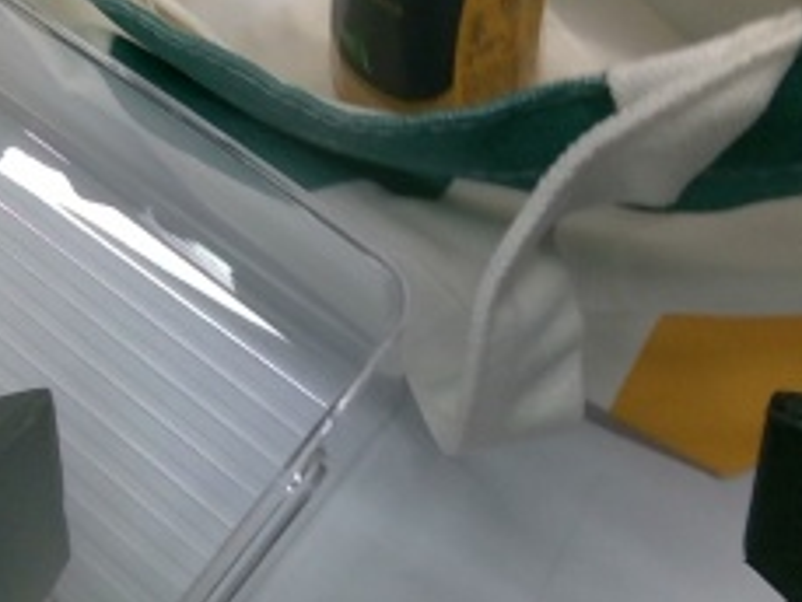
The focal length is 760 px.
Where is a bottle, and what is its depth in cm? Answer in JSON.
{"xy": [436, 12], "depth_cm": 16.7}
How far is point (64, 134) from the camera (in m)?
0.234
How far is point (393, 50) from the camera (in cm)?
17.9
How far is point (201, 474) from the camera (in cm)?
20.8
